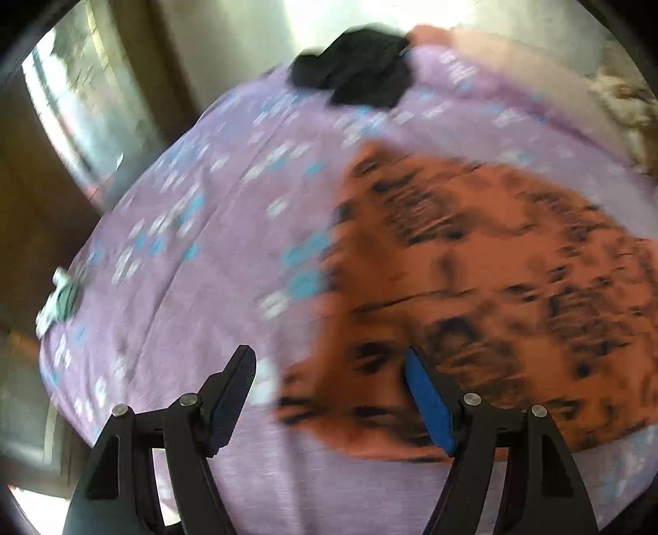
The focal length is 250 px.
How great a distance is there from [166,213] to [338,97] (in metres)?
0.35

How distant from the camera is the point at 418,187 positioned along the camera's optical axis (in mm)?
195

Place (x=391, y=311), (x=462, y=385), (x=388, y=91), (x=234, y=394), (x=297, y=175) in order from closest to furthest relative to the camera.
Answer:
(x=234, y=394) → (x=462, y=385) → (x=391, y=311) → (x=297, y=175) → (x=388, y=91)

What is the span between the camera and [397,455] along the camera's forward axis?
0.09 m

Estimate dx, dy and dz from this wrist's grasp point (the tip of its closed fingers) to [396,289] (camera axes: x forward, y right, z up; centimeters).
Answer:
(1.5, 4.1, 3.1)

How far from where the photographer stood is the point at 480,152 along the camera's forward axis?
26.7cm

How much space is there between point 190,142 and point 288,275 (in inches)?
17.80

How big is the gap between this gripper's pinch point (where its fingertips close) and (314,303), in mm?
47

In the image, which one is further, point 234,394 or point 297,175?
point 297,175

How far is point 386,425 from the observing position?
102 millimetres

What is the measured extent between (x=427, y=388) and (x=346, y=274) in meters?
0.07

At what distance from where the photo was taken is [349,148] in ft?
0.94

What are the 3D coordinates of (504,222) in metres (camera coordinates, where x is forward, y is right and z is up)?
(0.165, 0.144, 0.049)

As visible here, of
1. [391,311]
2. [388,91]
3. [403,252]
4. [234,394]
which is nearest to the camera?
[234,394]

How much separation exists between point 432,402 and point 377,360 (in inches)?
1.73

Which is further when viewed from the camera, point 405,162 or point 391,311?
point 405,162

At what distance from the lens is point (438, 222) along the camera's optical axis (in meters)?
0.17

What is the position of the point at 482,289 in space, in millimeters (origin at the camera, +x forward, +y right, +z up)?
(138, 97, -4)

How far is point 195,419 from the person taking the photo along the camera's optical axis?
6.6cm

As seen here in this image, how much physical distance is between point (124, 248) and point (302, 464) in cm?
32.1

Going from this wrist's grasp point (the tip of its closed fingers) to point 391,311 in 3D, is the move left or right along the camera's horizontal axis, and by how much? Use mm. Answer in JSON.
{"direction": "right", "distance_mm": 36}

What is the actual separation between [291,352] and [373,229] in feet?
0.31

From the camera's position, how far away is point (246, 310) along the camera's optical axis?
0.574ft

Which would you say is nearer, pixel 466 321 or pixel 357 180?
pixel 466 321

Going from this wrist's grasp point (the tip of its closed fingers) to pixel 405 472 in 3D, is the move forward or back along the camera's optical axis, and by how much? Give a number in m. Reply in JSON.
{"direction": "back", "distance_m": 0.024}

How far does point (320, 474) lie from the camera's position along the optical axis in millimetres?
111

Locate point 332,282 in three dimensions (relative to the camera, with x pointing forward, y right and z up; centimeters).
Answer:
(13.3, 0.3, 0.0)
